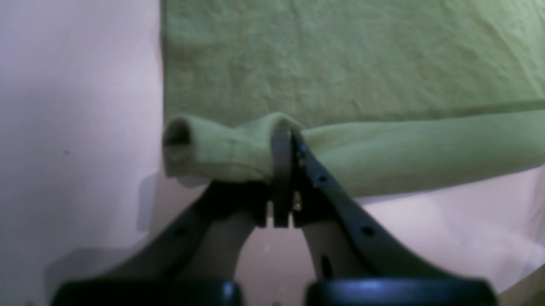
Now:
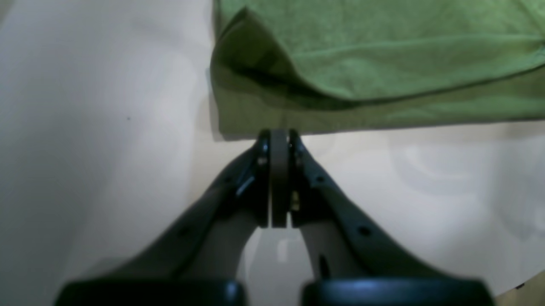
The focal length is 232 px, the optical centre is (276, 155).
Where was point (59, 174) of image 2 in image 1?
out of view
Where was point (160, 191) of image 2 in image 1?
[103, 236]
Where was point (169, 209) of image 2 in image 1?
[113, 255]
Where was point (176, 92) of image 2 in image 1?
[123, 129]
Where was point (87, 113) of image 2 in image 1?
[20, 152]
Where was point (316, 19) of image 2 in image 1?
[276, 52]
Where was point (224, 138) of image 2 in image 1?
[174, 178]
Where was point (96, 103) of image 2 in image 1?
[30, 141]
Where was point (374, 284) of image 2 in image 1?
on the gripper
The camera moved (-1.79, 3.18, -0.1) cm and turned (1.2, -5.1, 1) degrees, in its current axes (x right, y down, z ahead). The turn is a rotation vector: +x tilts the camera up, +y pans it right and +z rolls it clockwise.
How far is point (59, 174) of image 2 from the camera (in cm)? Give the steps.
Same point in image 1: out of view, so can't triangulate
Depth ≈ 14.6 cm
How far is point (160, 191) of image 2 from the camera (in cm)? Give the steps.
Same point in image 1: (103, 236)
Lens distortion: small
With the camera's turn undone = (103, 236) rotated by (-1.2, 5.1, -1) degrees = (133, 239)
Disparity in y = 239 - 191 = 48 px
Pixels from centre = 239 - 155 = 84 px
Depth = (focal length * move down - pixels from centre * move ahead) / disparity = (232 * 3.18 - 84 * (-0.1)) / 48 = (737.76 - (-8.4)) / 48 = 746.16 / 48 = 15.5 cm
